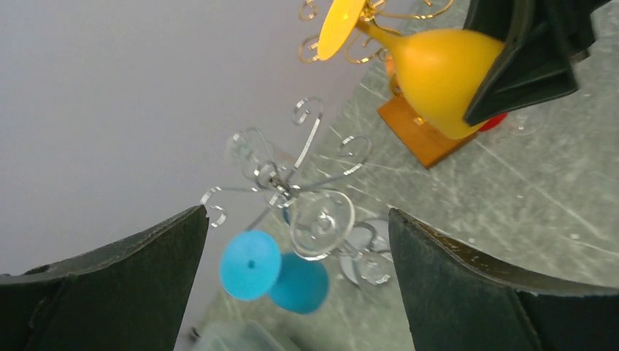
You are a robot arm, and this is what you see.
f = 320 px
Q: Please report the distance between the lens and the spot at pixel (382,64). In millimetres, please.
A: approx. 870 mm
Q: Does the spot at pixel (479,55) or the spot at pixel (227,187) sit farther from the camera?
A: the spot at pixel (227,187)
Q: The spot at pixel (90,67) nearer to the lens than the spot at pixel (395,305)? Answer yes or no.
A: yes
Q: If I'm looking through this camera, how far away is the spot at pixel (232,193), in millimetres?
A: approx. 749 mm
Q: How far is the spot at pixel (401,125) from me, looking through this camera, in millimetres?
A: approx. 719 mm
